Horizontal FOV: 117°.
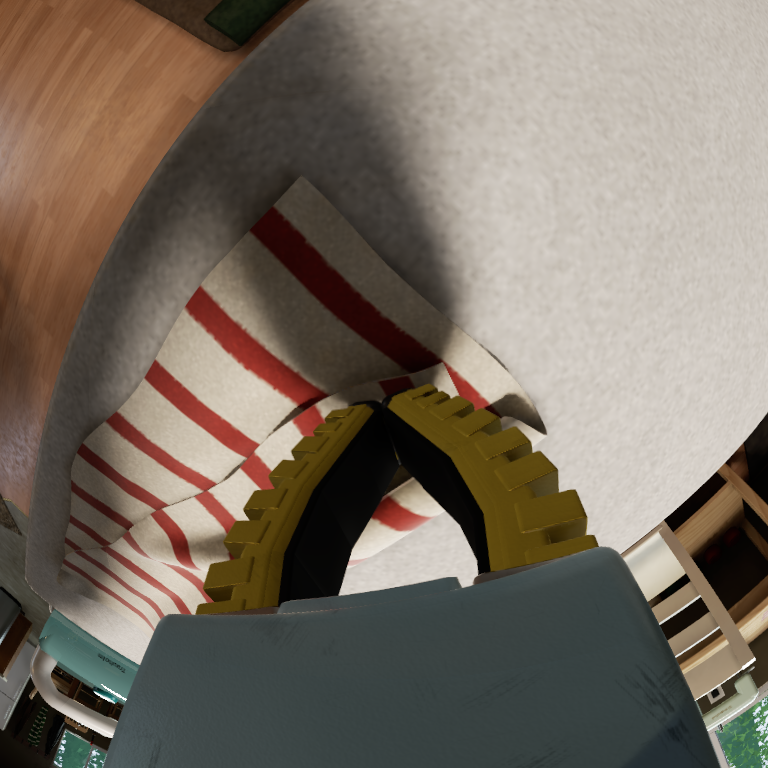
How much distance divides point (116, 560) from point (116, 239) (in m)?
0.245

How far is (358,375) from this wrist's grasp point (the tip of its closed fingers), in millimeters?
35

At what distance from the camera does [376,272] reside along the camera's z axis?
14.4 centimetres

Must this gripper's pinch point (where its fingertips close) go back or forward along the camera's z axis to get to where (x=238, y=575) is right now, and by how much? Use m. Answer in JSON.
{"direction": "back", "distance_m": 0.068}

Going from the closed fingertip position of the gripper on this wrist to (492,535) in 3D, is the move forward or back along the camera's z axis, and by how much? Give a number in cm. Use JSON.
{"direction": "back", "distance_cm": 7.4}

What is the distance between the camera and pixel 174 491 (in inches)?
7.62

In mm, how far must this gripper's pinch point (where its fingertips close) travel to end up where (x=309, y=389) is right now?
48

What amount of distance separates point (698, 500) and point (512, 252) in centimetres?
210.8

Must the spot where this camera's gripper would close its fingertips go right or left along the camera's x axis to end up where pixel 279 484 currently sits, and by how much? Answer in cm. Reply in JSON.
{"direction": "left", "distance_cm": 3.4}

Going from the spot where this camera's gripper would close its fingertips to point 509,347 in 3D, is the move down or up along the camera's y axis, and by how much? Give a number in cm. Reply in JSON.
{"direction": "up", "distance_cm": 3.4}

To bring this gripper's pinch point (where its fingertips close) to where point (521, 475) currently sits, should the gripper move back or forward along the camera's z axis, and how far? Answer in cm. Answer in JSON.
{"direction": "back", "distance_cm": 6.4}

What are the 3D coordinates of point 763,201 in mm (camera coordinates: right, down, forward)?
(221, -106, 119)

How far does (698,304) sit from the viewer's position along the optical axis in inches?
5.80

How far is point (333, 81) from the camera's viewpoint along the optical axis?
0.113 metres

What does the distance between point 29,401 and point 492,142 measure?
195.9 cm

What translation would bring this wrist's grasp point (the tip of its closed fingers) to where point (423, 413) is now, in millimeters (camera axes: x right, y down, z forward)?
(9, -9, -26)

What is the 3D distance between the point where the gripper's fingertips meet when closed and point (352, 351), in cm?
4.0

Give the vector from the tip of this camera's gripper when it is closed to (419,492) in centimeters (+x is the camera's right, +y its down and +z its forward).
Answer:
(1.3, 3.1, 2.4)

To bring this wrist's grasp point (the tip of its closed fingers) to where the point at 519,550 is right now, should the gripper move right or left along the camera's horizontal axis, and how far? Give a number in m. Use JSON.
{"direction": "right", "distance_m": 0.021}

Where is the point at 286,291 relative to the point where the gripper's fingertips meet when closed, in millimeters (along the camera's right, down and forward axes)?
(-43, -56, 9)
